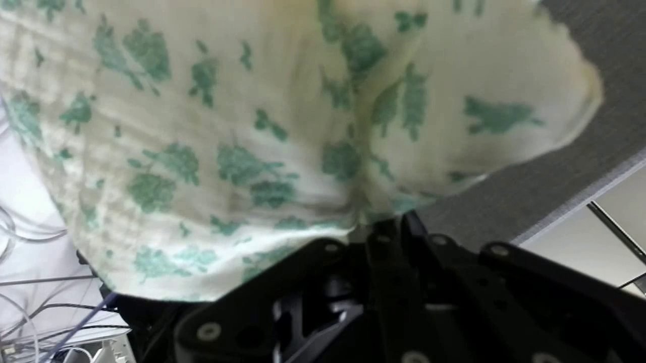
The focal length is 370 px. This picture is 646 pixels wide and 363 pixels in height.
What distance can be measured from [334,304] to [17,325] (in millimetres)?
905

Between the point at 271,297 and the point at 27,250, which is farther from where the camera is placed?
the point at 27,250

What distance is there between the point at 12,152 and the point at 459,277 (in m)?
0.621

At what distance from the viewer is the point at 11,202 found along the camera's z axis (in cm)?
57.1

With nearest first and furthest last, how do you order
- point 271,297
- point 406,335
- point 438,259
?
point 406,335
point 271,297
point 438,259

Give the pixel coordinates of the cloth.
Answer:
(202, 125)

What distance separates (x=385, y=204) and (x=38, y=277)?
838 millimetres

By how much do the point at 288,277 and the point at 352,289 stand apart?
2.8cm

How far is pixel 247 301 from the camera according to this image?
9.5cm

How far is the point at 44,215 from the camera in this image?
61.8 centimetres

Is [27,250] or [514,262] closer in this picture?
[514,262]

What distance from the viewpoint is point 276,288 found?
0.100 metres

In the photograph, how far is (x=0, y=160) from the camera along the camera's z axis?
1.669 feet

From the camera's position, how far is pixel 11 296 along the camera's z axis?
70.8 cm

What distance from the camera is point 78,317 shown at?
834 millimetres

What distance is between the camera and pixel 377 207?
143 mm

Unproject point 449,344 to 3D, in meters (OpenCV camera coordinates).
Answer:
(0.028, 0.037, 0.084)

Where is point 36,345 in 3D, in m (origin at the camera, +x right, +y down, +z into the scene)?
(-0.590, 0.331, 0.757)
